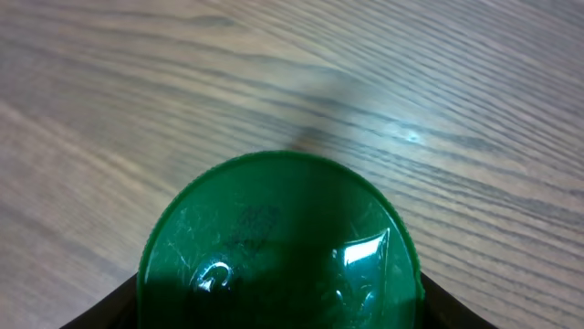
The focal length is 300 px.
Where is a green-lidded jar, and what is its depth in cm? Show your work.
Position in the image: (280, 250)
Edges: (149, 239), (411, 239)
Size in the image = 411 - 149 = 262 px
True size ≈ 5.9 cm
Distance from the camera = focal length * true size / size in the image = 300 * 5.9 / 262 = 6.8 cm
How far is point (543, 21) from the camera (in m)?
0.174
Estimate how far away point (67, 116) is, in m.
0.210
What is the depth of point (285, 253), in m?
0.066
